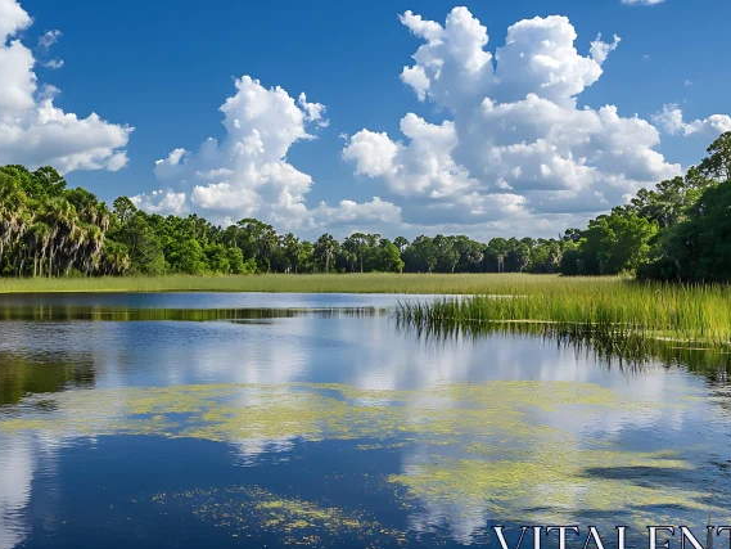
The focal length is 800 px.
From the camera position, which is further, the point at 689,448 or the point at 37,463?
the point at 689,448

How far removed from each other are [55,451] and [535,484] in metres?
5.10

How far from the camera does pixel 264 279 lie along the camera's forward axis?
72663 mm

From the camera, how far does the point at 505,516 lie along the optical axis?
671cm

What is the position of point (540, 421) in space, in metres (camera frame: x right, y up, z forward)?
(2.40, -2.02, 11.14)

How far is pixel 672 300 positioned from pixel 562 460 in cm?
1693

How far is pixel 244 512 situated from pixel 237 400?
5.94 m

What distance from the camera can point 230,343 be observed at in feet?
71.5

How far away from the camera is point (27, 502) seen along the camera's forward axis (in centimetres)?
665

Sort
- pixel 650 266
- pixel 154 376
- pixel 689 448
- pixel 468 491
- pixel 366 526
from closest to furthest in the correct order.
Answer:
pixel 366 526 < pixel 468 491 < pixel 689 448 < pixel 154 376 < pixel 650 266

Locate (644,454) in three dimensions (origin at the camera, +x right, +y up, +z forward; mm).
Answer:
(3122, -2020, 9128)

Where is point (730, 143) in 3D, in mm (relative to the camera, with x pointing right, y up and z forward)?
(32438, 11668, 72979)

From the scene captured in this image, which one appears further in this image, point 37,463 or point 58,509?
point 37,463

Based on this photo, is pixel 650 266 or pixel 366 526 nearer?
pixel 366 526

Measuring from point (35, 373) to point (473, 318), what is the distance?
1740cm

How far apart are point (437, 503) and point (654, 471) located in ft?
8.70

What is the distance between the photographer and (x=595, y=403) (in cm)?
1266

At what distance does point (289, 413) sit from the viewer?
37.4ft

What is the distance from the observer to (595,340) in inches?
904

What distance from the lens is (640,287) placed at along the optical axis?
1342 inches

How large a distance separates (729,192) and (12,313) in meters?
33.9

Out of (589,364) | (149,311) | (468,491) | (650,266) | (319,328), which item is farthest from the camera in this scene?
(650,266)

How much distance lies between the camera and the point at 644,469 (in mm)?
8378
